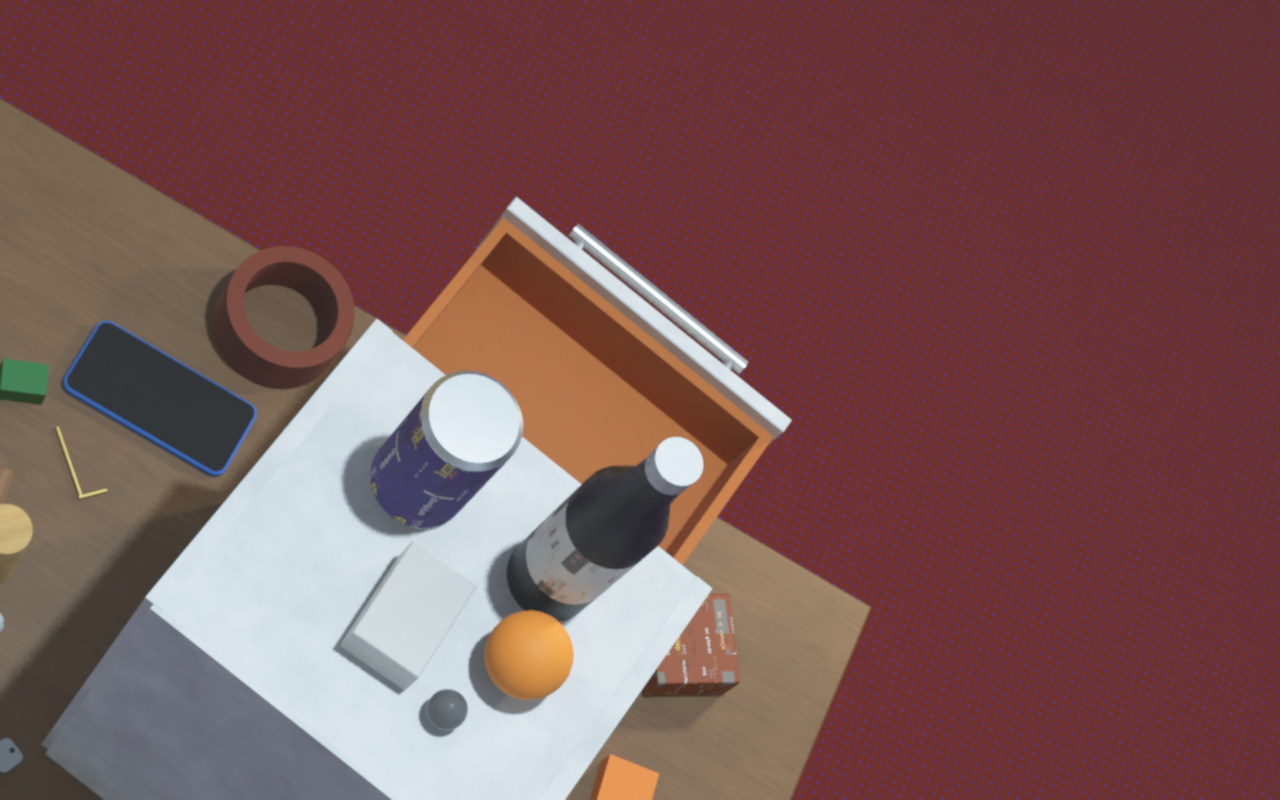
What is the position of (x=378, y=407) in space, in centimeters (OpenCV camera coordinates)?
(-17.1, 0.5, 188.1)

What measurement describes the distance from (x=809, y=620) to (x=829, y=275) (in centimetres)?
125.1

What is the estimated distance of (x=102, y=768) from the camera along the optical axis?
2052 mm

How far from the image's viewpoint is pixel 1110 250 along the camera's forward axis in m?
3.736

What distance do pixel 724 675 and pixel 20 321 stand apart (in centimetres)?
61.5

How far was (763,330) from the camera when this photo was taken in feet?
11.491

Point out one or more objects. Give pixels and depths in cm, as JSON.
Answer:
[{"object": "hex key", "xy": [73, 472], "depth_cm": 217.8}, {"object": "ball", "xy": [447, 709], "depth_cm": 179.6}]

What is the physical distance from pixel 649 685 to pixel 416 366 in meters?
0.472

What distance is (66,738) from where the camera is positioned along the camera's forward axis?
2047 millimetres

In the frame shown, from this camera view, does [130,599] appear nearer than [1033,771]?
Yes

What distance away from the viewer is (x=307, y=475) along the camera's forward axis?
184.6cm

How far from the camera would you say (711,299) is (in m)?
3.492

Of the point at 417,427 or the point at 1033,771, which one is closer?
the point at 417,427

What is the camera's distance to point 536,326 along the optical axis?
80.44 inches

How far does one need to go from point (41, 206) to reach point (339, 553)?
0.558m

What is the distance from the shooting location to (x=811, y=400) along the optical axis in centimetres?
349.2

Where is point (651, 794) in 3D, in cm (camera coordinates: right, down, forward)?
(0.9, 30.7, 223.5)

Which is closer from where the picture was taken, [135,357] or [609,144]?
[135,357]
